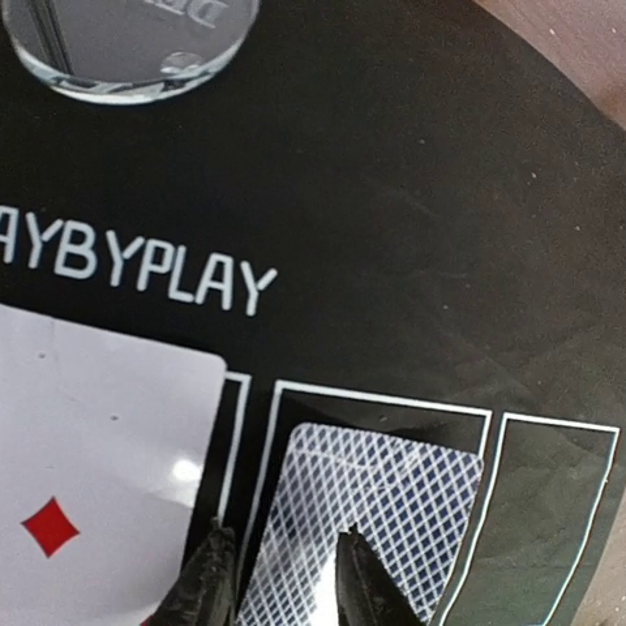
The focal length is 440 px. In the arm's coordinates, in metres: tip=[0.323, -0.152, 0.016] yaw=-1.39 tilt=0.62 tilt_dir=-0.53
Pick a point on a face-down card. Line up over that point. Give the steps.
Face-down card: pixel (387, 521)
Where the gripper would land: (286, 550)
Error right in the image ≈ 0.020 m
Error up in the image ≈ 0.009 m
Image right, in the arm's axes = (cos(yaw), sin(yaw)) = (cos(-1.39), sin(-1.39)) = (0.180, -0.984)
Image up, in the arm's axes = (-sin(yaw), cos(yaw)) = (0.984, 0.180)
Move = error right · image right + error up · image up = 0.020 · (0.180, -0.984) + 0.009 · (0.984, 0.180) = (0.012, -0.018) m
Target = tip + move = (0.323, -0.152) + (0.012, -0.018) = (0.335, -0.170) m
Length of the move = √(0.012² + (-0.018)²) = 0.022 m
Lined up already (within 0.02 m)? 0.022 ≥ 0.02, so no
